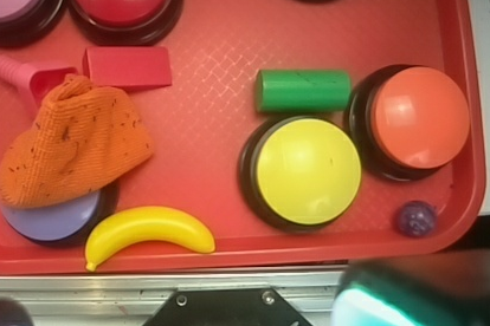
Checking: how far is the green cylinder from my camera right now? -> 0.261 meters
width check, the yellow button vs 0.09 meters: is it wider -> no
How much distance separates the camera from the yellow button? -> 0.251 meters
